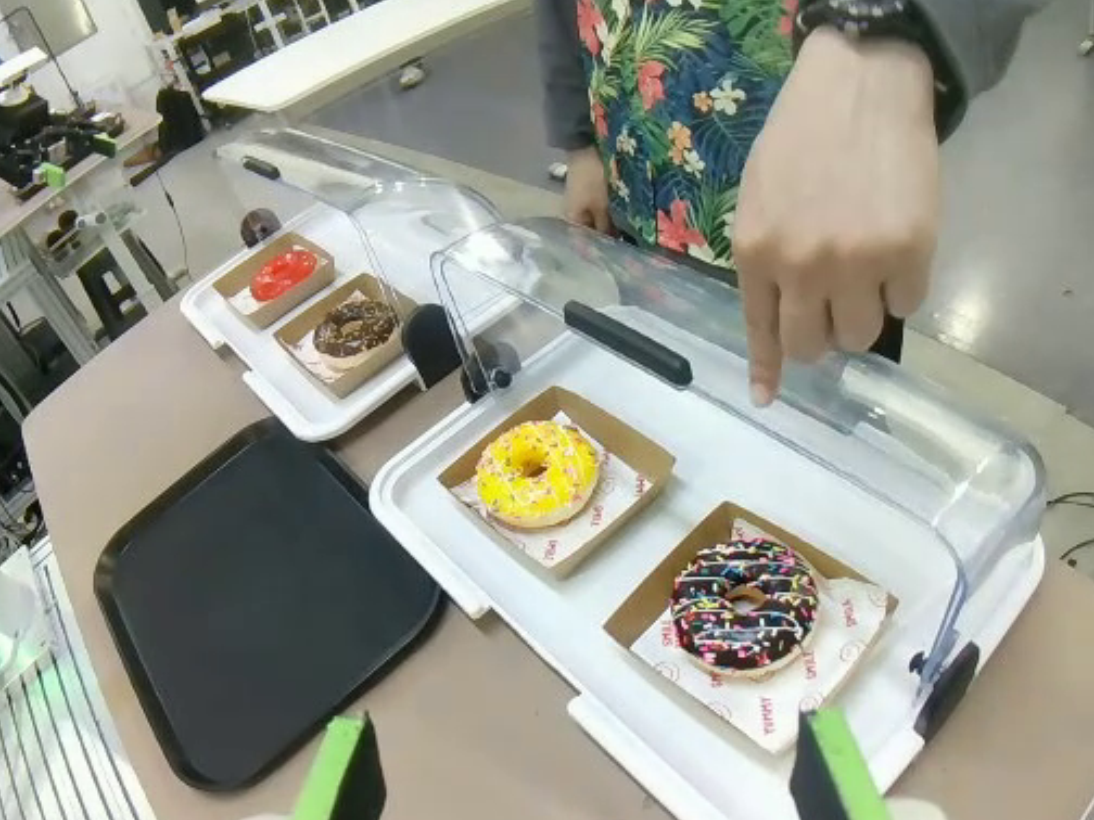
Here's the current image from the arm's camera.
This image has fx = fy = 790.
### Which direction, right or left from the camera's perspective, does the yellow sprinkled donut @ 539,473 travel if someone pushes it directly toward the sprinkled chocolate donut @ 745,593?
right

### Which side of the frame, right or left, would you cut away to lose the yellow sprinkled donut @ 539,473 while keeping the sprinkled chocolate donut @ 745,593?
left

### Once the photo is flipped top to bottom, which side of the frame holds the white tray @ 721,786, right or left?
right

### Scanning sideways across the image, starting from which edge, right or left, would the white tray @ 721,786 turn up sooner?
right

